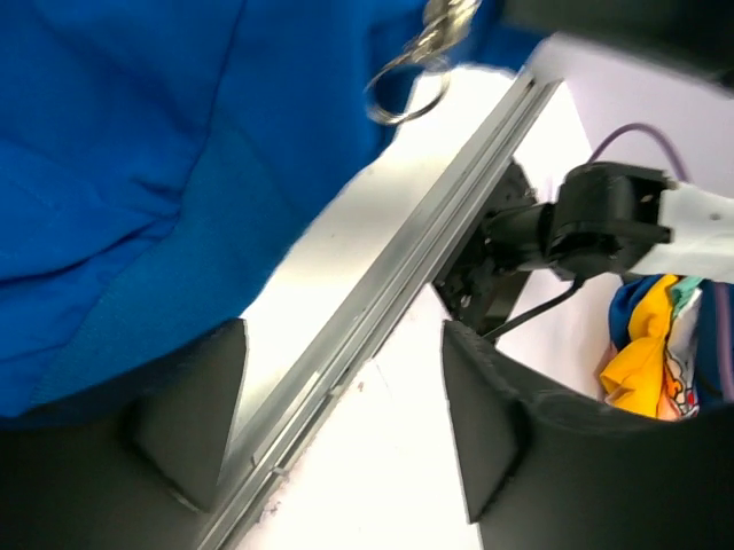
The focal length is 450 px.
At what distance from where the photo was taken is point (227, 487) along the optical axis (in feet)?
0.86

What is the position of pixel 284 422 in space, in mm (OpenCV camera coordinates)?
(-48, 94, 295)

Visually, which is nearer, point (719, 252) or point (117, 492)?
point (117, 492)

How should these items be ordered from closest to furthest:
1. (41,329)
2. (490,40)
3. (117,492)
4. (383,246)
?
(117,492)
(490,40)
(41,329)
(383,246)

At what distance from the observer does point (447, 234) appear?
41.6 cm

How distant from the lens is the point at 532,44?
0.343 feet

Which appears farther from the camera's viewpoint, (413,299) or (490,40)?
(413,299)

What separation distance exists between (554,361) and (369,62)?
52.9cm

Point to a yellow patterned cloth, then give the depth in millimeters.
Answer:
(648, 344), 619 millimeters

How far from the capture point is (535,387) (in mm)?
88

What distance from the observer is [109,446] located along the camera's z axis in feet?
0.23

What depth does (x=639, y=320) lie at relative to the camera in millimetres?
640

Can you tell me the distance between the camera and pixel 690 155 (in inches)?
22.58

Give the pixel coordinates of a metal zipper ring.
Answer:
[411, 83]

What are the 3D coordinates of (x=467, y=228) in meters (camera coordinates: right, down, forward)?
(0.104, -0.049, 0.431)

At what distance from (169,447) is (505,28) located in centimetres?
11.6

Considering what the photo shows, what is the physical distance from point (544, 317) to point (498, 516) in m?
0.49

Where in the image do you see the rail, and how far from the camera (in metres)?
(379, 287), 0.358 metres

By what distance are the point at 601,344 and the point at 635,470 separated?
0.69 m

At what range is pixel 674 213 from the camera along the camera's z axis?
13.07 inches
